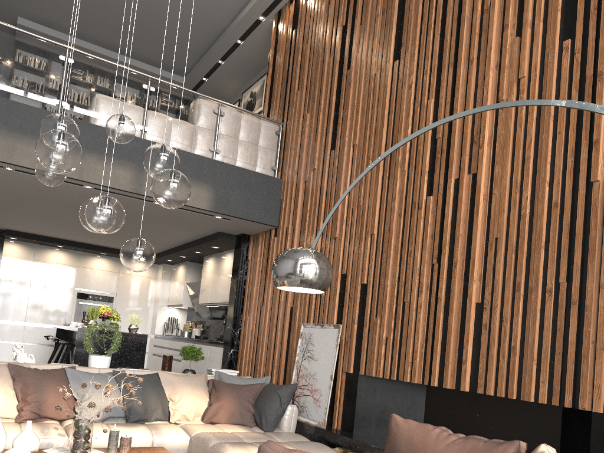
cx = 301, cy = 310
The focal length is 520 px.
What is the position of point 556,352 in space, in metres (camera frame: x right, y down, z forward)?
(1.54, 0.25, 3.13)

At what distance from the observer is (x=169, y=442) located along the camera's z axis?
4.35 meters

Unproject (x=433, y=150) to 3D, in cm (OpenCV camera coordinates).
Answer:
(108, -132, 426)

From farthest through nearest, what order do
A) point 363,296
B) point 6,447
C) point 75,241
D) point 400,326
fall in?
point 75,241 → point 363,296 → point 400,326 → point 6,447

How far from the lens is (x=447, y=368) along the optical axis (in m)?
3.80

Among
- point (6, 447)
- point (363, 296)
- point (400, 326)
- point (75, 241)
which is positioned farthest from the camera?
point (75, 241)

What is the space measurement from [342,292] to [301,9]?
3976 mm

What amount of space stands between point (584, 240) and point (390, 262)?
1.70 m

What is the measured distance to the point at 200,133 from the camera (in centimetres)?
596

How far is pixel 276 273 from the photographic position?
2584 mm

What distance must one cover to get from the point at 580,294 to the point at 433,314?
1158mm

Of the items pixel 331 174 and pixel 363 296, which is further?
pixel 331 174

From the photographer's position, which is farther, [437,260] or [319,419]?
[319,419]

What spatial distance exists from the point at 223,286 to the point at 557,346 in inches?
216

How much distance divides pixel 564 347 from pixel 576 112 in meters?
1.46

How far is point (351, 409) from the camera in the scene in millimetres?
4794

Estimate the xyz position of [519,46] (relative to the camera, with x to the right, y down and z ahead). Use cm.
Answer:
(154, -186, 365)

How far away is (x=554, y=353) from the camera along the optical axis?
10.3 ft

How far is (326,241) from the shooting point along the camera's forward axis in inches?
214

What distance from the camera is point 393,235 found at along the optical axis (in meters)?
4.53

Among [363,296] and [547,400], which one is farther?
[363,296]

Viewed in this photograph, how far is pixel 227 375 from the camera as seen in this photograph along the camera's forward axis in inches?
214

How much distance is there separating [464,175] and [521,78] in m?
0.73
